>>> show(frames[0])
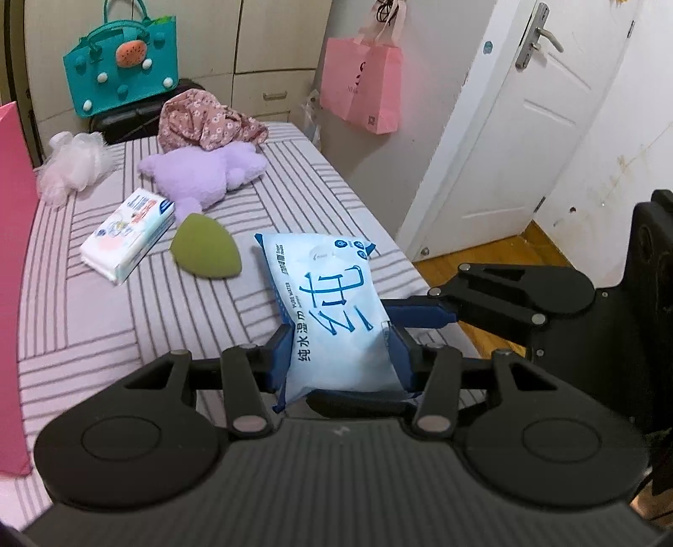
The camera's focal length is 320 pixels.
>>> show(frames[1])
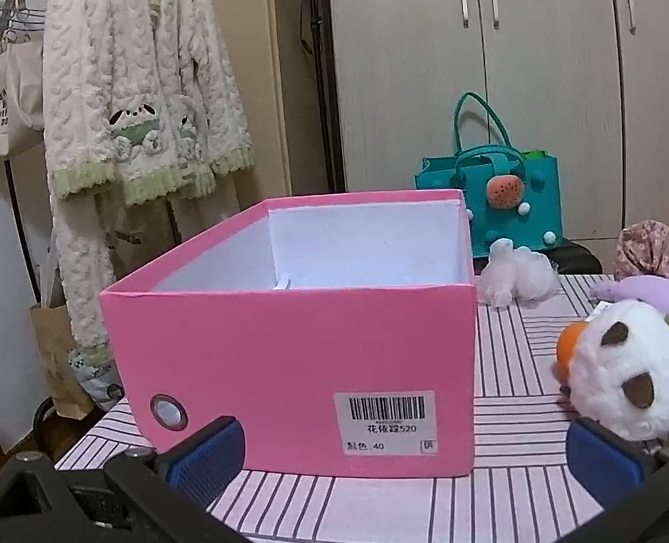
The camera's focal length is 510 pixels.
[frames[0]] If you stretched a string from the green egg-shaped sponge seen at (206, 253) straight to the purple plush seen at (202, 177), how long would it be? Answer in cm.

8.0 cm.

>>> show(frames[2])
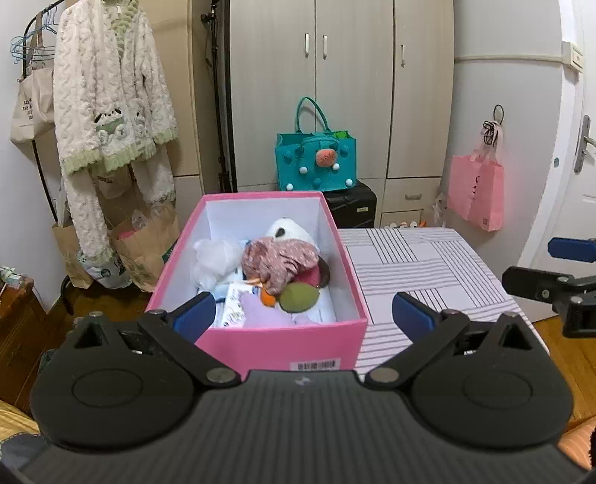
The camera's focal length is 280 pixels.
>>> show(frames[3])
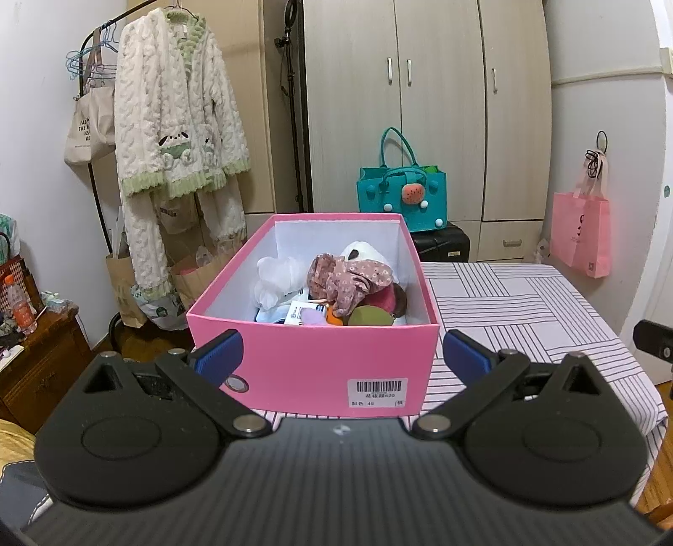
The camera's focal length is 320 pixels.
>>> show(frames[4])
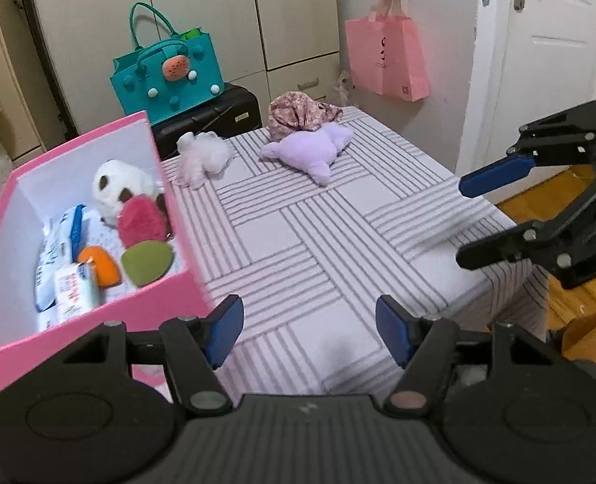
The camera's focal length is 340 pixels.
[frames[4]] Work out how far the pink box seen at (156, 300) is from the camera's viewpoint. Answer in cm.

17.9 cm.

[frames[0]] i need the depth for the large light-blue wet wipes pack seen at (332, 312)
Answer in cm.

16.5 cm.

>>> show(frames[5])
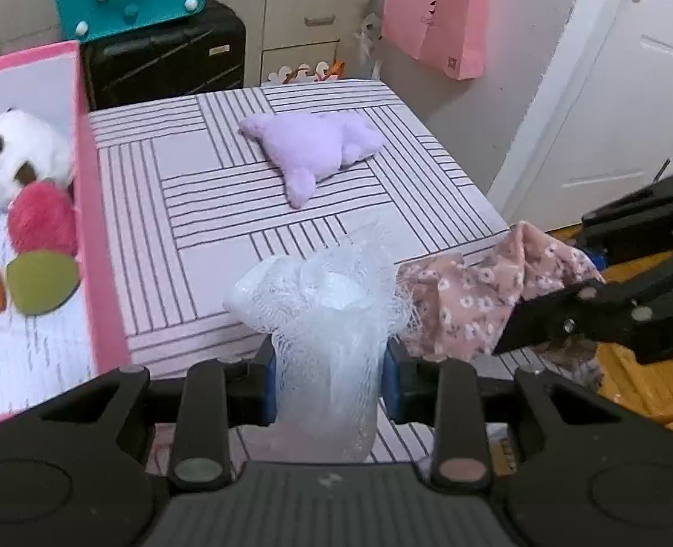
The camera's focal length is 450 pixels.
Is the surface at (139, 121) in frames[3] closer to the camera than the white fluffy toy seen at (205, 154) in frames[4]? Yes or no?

No.

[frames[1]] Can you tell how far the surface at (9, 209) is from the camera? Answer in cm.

123.6 cm.

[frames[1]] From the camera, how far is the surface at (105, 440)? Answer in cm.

30.5 cm.

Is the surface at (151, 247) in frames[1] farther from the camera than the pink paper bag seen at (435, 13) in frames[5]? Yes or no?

Yes.

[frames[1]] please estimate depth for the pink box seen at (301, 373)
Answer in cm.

23.7 cm.

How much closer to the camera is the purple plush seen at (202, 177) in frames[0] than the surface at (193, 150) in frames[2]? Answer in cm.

90.8 cm.

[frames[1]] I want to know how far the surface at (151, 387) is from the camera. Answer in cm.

26.5 cm.

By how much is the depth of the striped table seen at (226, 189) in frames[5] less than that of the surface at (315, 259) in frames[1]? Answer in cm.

16.9 cm.

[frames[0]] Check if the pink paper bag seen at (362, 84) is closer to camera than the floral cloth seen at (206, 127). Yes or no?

No.

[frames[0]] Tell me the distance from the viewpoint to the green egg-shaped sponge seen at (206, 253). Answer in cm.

18.7 cm.

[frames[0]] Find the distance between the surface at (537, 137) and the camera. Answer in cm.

90.0 cm.

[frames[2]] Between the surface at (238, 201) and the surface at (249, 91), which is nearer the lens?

The surface at (238, 201).

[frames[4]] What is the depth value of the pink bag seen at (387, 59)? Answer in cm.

92.3 cm.

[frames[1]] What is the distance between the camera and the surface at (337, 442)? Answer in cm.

24.7 cm.

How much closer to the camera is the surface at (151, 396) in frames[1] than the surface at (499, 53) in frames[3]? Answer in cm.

64.2 cm.

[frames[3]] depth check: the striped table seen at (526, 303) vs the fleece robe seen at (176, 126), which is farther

The fleece robe.

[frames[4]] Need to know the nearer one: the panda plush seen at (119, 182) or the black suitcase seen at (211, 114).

The panda plush.

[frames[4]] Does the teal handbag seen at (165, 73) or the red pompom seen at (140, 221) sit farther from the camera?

The teal handbag.

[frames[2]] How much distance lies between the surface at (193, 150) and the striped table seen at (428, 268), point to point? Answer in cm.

106.8 cm.

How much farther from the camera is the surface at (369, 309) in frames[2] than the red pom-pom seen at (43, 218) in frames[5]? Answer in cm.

12.6 cm.

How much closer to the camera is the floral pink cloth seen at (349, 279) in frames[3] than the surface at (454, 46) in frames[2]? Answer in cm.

65.9 cm.

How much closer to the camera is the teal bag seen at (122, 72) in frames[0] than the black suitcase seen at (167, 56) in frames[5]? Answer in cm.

24.8 cm.

